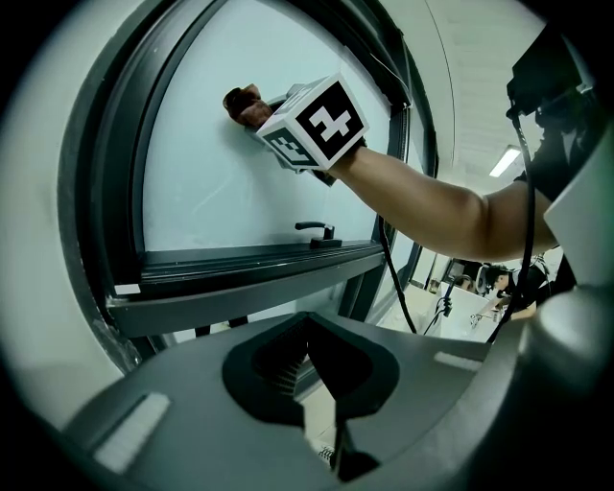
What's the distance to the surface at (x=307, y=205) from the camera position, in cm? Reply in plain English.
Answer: In this image, the depth of the surface at (x=307, y=205) is roughly 37 centimetres.
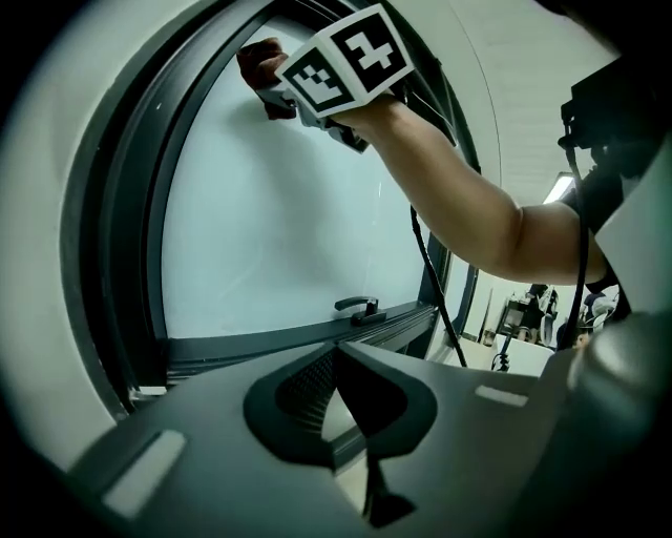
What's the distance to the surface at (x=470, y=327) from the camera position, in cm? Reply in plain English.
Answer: In this image, the depth of the surface at (x=470, y=327) is roughly 237 centimetres.
